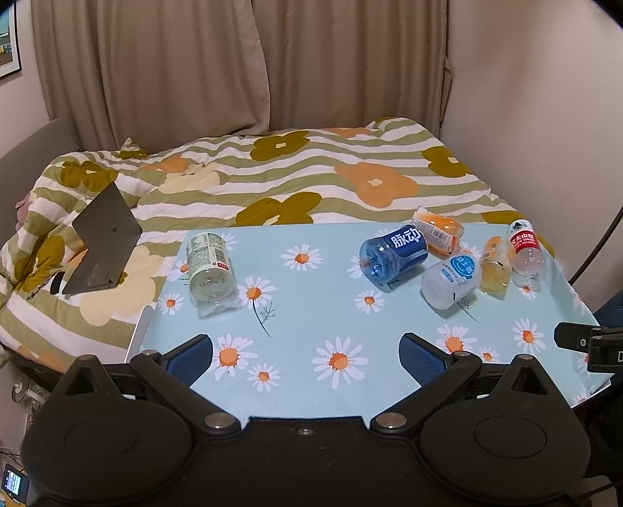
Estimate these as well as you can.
Q1. Distance of the point at [509, 196] from the lens? Roughly is fine. Reply in plain English.
A1. It's 95 cm away.

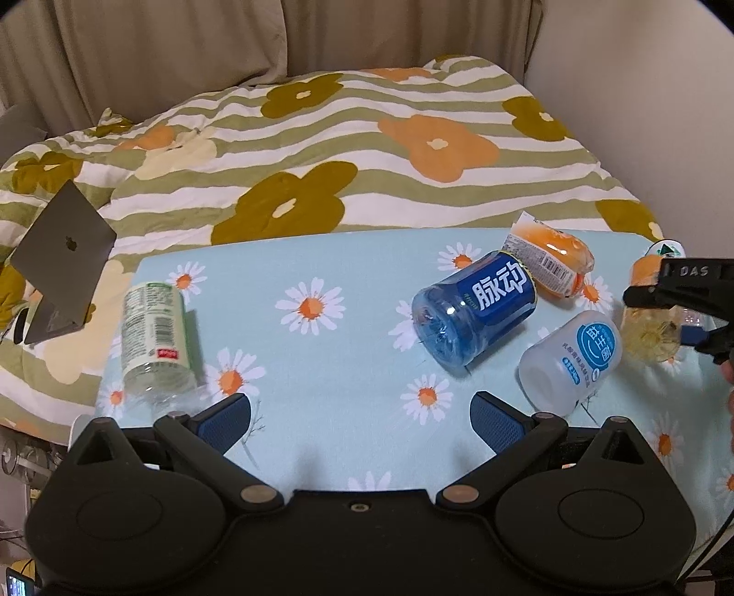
Q2. Distance of the point at [259, 397] from the lens? Roughly is fine. Reply in plain English.
A2. It's 26 cm away.

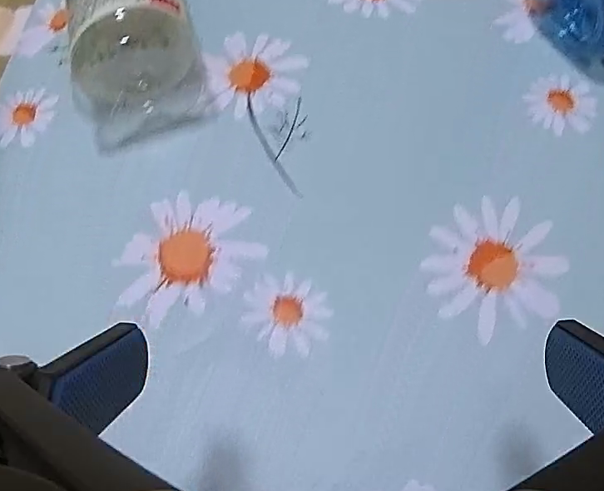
Q3. Distance of the point at [165, 108] from the lens? Roughly is fine. Reply in plain English.
A3. It's 30 cm away.

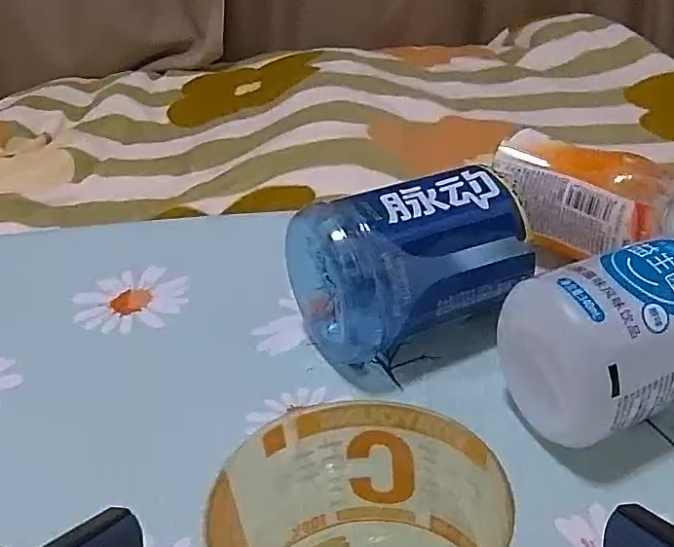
Q4. Distance of the point at [265, 260] from the lens? Roughly is fine. Reply in plain English.
A4. It's 37 cm away.

